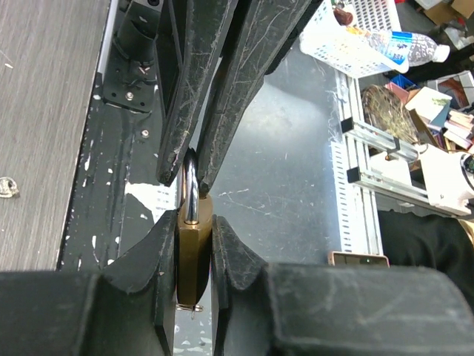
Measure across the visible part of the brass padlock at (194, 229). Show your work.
Physical size ≈ 1.2 cm
Endpoints: (178, 229), (211, 230)
Apparent size = √((211 − 178)² + (230 − 229)²) = 33 px
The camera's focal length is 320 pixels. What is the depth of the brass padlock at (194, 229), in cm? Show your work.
Distance from the camera = focal length × physical size ÷ apparent size = 320 × 1.2 ÷ 33 = 11.6 cm
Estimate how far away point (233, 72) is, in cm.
10.1
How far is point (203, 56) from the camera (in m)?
0.101
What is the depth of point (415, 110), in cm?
208.0
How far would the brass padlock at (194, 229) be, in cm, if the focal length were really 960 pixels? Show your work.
Distance from the camera = focal length × physical size ÷ apparent size = 960 × 1.2 ÷ 33 = 34.9 cm
